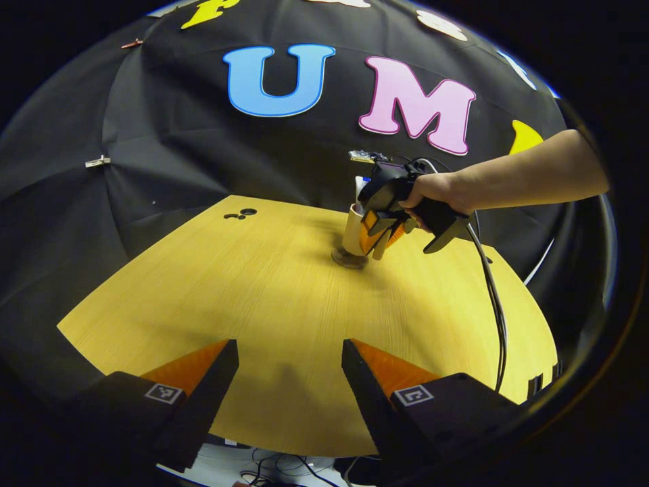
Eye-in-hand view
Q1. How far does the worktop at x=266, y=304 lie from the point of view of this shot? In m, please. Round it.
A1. The depth is 0.34 meters.

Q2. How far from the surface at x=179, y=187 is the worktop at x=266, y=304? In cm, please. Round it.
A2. approx 60 centimeters

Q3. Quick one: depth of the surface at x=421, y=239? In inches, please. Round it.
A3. Roughly 27 inches from the viewpoint.

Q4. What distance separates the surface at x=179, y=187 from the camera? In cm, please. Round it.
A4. The camera is 61 centimeters from the surface at x=179, y=187.

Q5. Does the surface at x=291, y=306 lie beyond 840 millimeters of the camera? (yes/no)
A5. No

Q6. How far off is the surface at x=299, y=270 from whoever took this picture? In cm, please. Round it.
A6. The depth is 44 centimeters.

